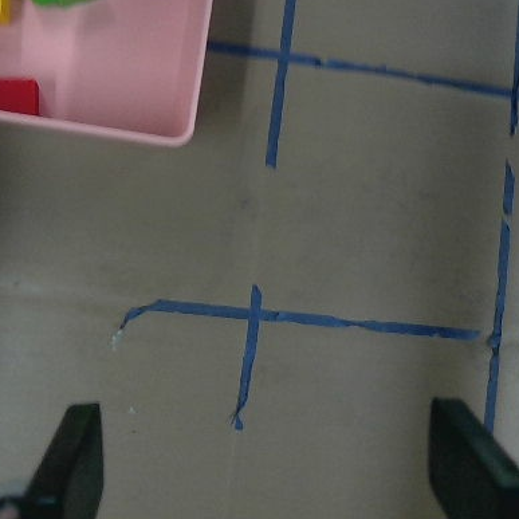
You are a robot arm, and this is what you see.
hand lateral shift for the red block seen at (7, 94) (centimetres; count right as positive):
-18.5
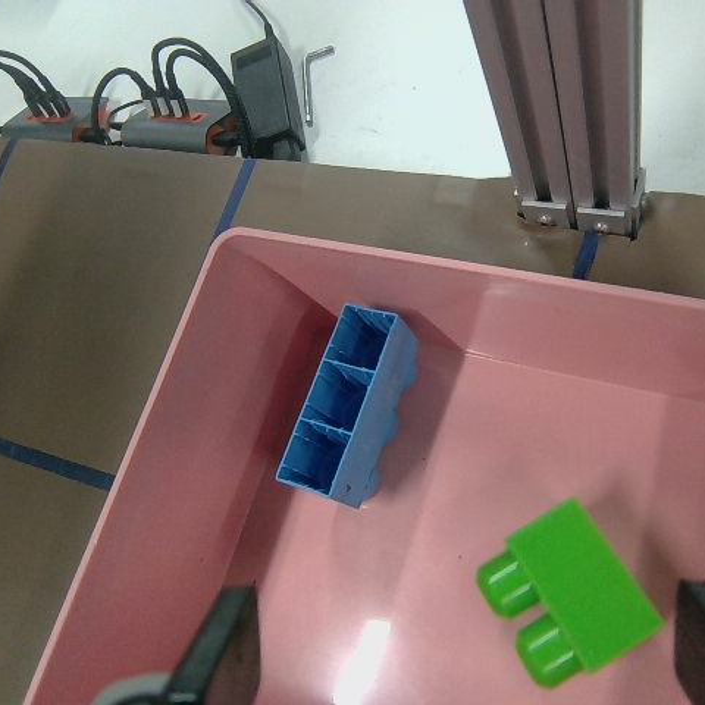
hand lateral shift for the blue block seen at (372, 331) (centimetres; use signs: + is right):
-3.4
